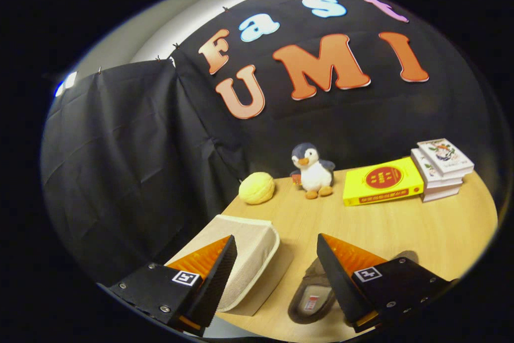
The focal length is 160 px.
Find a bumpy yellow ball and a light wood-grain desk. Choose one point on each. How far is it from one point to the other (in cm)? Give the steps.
Bumpy yellow ball: at (257, 187), depth ≈ 65.6 cm
Light wood-grain desk: at (400, 223), depth ≈ 32.2 cm
Difference across the image ≈ 42.1 cm
Depth difference = 65.6 - 32.2 = 33.4 cm
Total distance = √(difference across the image² + depth difference²) = √(42.1² + 33.4²) = 53.7 cm
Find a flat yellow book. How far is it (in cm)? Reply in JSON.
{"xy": [382, 179], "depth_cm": 44.7}
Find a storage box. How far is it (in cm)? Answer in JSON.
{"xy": [252, 243], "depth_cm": 27.2}
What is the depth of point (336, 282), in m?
0.076
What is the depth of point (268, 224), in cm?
31.4
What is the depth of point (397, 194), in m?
0.380
